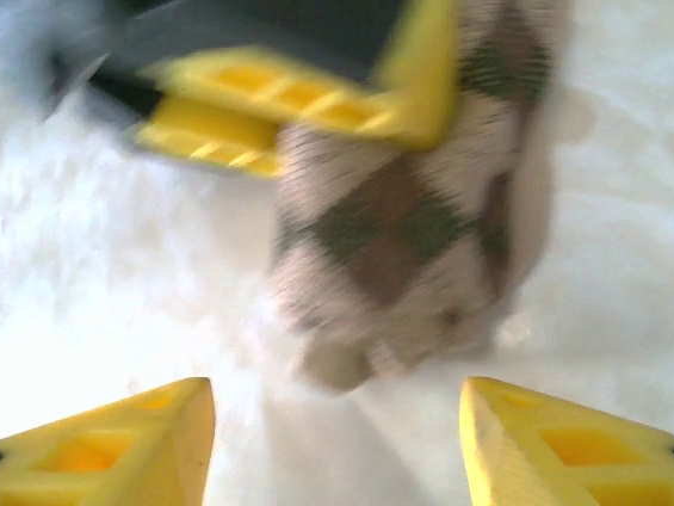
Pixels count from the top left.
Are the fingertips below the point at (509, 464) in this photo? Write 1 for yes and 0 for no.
0.
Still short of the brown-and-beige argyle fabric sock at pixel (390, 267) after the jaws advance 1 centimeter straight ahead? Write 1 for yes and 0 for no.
1
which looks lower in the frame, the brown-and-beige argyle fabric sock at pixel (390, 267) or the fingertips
The fingertips.
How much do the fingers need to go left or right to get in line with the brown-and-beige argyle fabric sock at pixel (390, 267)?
12 millimeters to the right.
